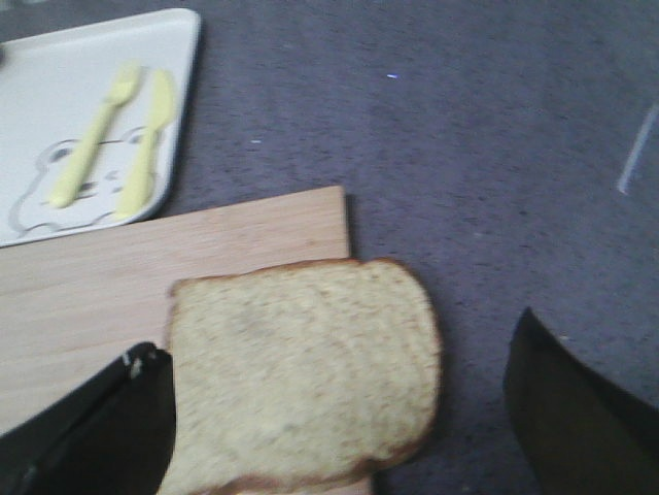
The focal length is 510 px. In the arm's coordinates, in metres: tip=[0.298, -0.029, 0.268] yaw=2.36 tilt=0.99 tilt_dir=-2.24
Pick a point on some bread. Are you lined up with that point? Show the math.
Bread: pixel (307, 361)
Where the gripper would land if lowered vertically: (400, 494)
Gap right in the image: about -0.039 m
Gap up in the image: about 0.057 m
Image right, in the arm's axes = (cos(yaw), sin(yaw)) = (cos(2.36), sin(2.36)) = (-0.710, 0.704)
Image up, in the arm's axes = (-sin(yaw), cos(yaw)) = (-0.704, -0.710)
Move = gap right * image right + gap up * image up = -0.039 * (-0.710, 0.704) + 0.057 * (-0.704, -0.710) = (-0.012, -0.068) m
New position = tip + move = (0.298, -0.029) + (-0.012, -0.068) = (0.286, -0.097) m
Distance to move = sqrt((-0.012)^2 + (-0.068)^2) = 0.069 m
Lined up (within 0.02 m)? 0.069 >= 0.02, so no
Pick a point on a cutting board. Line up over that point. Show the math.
Cutting board: pixel (83, 296)
Where the gripper would land if lowered vertically: (400, 494)
Gap right in the image: about -0.186 m
Gap up in the image: about 0.116 m
Image right, in the arm's axes = (cos(yaw), sin(yaw)) = (cos(2.36), sin(2.36)) = (-0.710, 0.704)
Image up, in the arm's axes = (-sin(yaw), cos(yaw)) = (-0.704, -0.710)
Move = gap right * image right + gap up * image up = -0.186 * (-0.710, 0.704) + 0.116 * (-0.704, -0.710) = (0.050, -0.213) m
New position = tip + move = (0.298, -0.029) + (0.050, -0.213) = (0.348, -0.242) m
Distance to move = sqrt(0.050^2 + (-0.213)^2) = 0.219 m
Lined up to begin with (within 0.02 m)? 0.219 >= 0.02, so no
